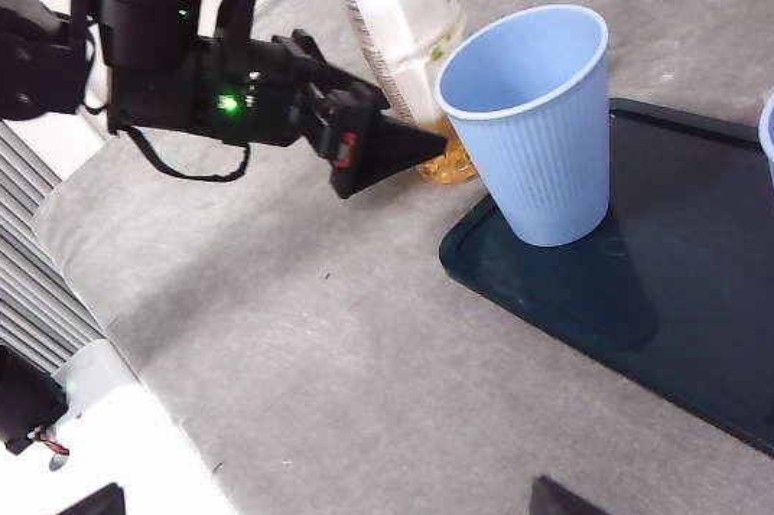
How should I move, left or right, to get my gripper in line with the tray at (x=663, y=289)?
right
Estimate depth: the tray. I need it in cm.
Its depth is about 33.1 centimeters.
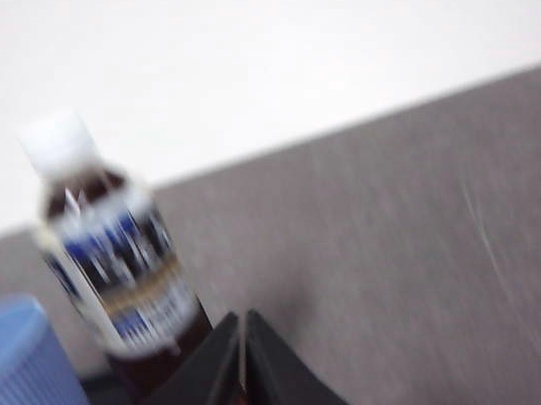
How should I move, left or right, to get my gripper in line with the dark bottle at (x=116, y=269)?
left
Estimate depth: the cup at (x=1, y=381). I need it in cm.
Its depth is about 24.3 centimeters.
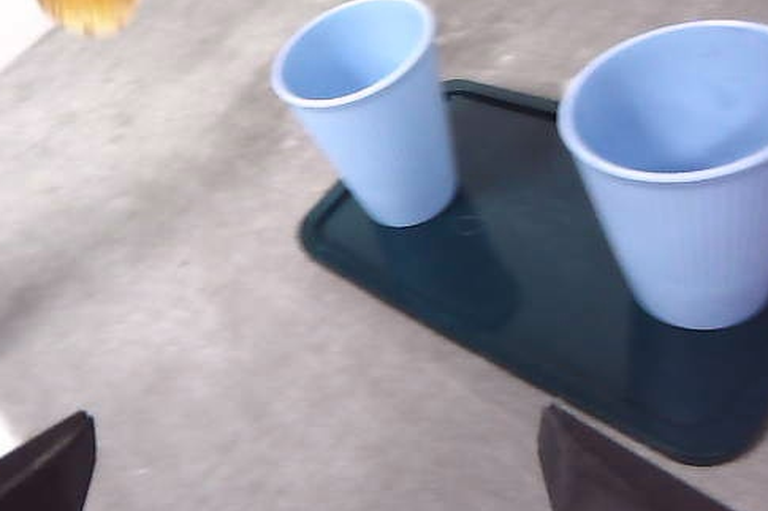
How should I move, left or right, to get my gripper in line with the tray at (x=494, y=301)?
right
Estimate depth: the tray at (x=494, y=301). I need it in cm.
Its depth is about 35.8 centimeters.
